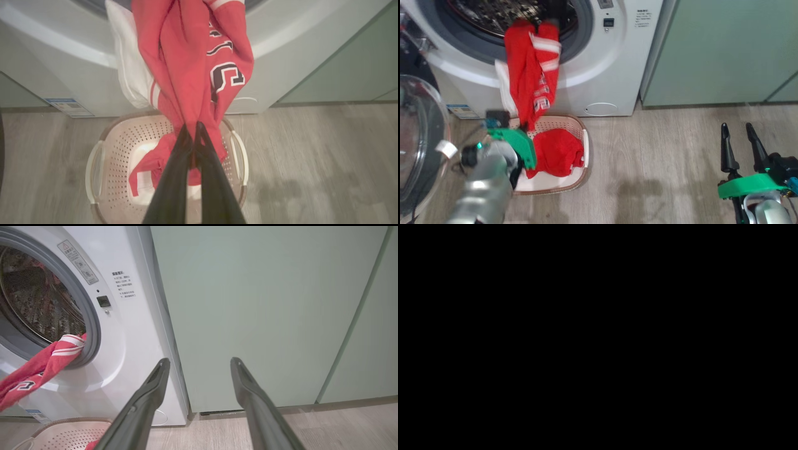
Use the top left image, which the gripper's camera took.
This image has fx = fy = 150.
Q: what is distance between the washing machine located at column 279, row 61 and the basket located at column 93, row 162
I need it in mm.
A: Approx. 423 mm.
Q: Estimate how far from the lens the spot at column 316, row 96 is. I need it in mm.
A: Approx. 475 mm.
Q: Find the distance between the washing machine located at column 279, row 61 and the camera. I need it in mm.
A: Approx. 293 mm.
Q: Which of these two is further from the camera: the basket located at column 93, row 162, the spot at column 59, row 179?
A: The spot at column 59, row 179.
Q: Estimate how far from the lens the spot at column 98, row 111 is. I need it in mm.
A: Approx. 436 mm.
Q: For this image, determine the depth of the spot at column 325, row 70. I need it in mm.
A: Approx. 350 mm.
Q: I'm trying to figure out if the spot at column 357, row 117 or the spot at column 89, row 183 is closer to the camera. Which?
A: The spot at column 89, row 183.
